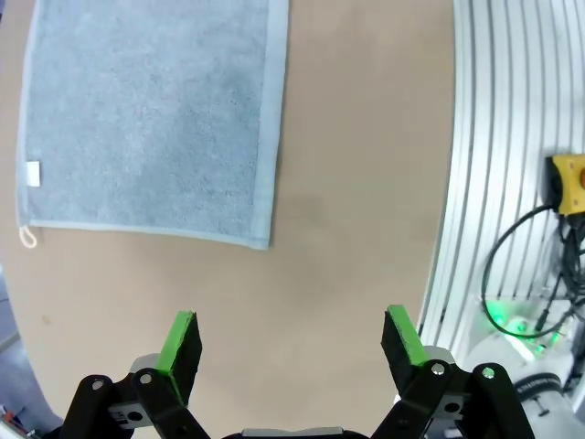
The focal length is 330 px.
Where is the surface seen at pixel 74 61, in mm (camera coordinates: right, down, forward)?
(-246, -186, 286)

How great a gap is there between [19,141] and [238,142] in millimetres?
314

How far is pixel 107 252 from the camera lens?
0.34 metres

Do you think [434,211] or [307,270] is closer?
[434,211]

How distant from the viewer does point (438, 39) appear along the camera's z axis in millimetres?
241

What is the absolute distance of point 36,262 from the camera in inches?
14.34

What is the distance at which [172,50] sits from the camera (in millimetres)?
273

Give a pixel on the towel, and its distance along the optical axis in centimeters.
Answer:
(152, 113), 29.2 centimeters

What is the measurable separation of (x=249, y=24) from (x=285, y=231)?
195mm

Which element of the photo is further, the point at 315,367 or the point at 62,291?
the point at 62,291

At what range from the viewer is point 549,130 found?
0.36 meters

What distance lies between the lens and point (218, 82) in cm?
27.7

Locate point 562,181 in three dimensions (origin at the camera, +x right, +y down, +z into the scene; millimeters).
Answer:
(366, -60, 337)

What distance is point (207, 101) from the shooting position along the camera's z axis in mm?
283

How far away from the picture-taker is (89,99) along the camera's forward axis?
0.29 meters

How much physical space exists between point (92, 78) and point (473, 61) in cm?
46.6

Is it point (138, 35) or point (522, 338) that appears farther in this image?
point (522, 338)

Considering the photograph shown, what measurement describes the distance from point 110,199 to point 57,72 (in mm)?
175
